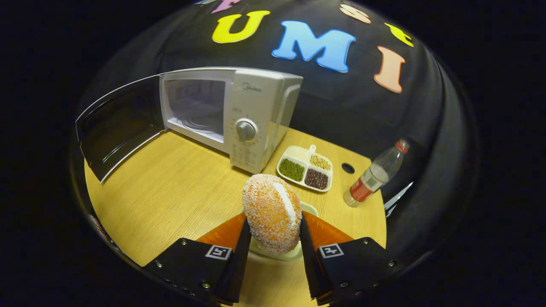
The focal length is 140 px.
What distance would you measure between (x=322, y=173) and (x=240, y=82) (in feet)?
1.092

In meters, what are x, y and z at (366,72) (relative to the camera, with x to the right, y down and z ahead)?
(0.401, -0.407, 0.366)

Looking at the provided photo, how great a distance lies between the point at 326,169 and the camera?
0.387 m

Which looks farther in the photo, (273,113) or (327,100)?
(327,100)

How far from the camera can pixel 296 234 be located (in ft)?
0.349

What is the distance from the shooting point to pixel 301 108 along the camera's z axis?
0.559m

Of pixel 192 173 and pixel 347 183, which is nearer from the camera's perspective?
pixel 192 173

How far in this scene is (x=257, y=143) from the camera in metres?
0.253

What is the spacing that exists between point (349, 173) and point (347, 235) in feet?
1.244

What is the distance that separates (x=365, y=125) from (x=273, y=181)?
59.6cm

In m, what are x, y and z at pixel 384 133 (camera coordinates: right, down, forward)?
(0.541, -0.123, 0.485)

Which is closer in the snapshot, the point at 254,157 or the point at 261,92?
the point at 261,92

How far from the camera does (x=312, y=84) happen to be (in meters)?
0.485

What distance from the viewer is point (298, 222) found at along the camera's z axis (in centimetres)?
11.2

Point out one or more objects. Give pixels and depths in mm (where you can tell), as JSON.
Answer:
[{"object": "table", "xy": [170, 192], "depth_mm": 233}, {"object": "dish", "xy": [294, 254]}]

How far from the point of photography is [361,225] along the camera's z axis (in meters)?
0.251

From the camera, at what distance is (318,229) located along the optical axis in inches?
3.84

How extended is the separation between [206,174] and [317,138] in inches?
17.44
